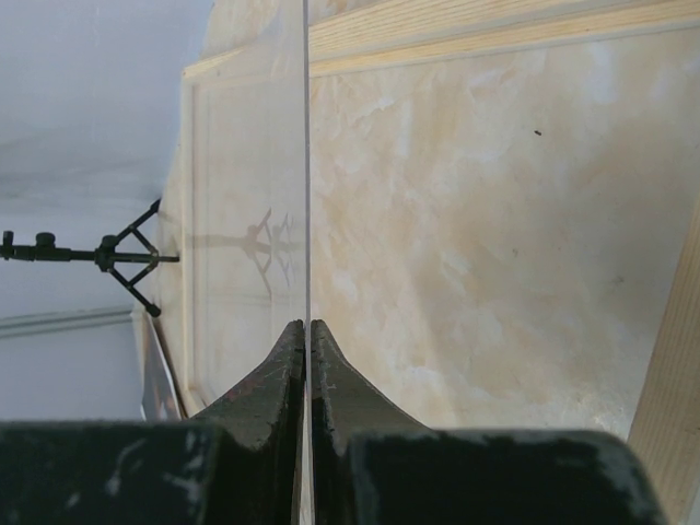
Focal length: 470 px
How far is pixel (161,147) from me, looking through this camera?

23 in

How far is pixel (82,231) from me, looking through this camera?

27 in

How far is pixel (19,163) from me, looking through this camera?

21 in

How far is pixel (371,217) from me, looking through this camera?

9 in

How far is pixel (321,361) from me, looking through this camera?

4 in

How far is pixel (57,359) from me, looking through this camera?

36 in

